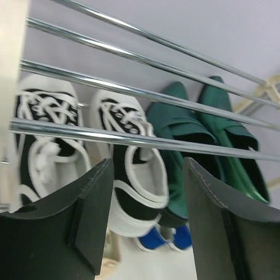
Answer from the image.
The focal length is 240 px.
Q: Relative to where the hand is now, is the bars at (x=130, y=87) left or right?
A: left
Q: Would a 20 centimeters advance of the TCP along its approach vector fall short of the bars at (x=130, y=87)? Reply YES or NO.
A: NO
